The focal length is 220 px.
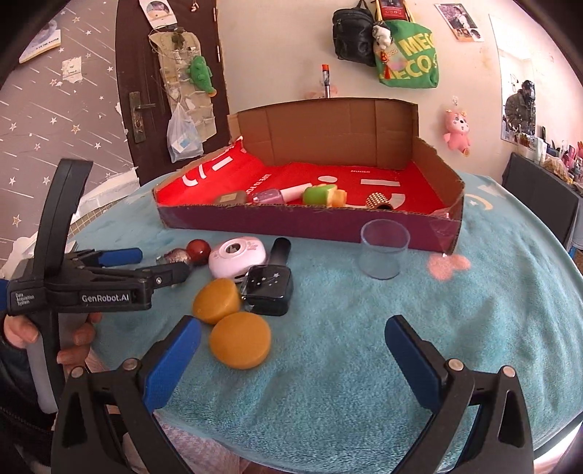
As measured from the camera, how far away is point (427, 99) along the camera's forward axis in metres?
0.829

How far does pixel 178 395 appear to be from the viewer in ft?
0.342

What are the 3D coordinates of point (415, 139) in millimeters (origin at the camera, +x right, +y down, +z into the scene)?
(210, -194, 303)

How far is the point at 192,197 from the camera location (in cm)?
31.5

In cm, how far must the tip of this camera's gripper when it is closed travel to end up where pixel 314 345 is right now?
2.4

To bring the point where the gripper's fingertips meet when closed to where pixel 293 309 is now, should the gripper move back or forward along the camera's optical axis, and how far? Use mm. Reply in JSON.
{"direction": "forward", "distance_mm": 27}

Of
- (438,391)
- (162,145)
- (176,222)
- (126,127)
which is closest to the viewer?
(438,391)

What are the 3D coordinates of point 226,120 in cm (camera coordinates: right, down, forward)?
(-44.8, -90.4, 128.2)

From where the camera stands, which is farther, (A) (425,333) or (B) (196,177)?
(B) (196,177)

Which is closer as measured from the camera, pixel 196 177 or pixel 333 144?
pixel 196 177

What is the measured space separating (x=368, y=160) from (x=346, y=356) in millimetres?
373

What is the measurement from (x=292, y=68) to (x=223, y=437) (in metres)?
1.496

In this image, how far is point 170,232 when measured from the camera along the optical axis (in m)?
0.281

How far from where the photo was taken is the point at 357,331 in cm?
13.5

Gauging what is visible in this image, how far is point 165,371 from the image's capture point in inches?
2.63

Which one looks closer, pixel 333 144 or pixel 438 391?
pixel 438 391

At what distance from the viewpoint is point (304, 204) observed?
24.7 cm

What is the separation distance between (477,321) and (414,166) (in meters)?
0.301

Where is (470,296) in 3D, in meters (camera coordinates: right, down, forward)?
(0.142, 0.035, 0.134)

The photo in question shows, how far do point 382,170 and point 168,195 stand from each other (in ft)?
1.204

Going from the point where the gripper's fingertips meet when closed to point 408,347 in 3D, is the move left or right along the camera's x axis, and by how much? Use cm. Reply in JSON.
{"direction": "right", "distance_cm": 4.7}

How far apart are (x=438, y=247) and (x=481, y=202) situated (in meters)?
0.211

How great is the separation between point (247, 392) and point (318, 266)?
118 mm

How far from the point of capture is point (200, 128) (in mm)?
1057

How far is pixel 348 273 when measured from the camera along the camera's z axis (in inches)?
7.11

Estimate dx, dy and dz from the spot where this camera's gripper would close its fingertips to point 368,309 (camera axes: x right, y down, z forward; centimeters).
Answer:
(5.3, 0.3, 1.9)

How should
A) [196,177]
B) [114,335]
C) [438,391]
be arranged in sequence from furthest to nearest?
[196,177], [114,335], [438,391]
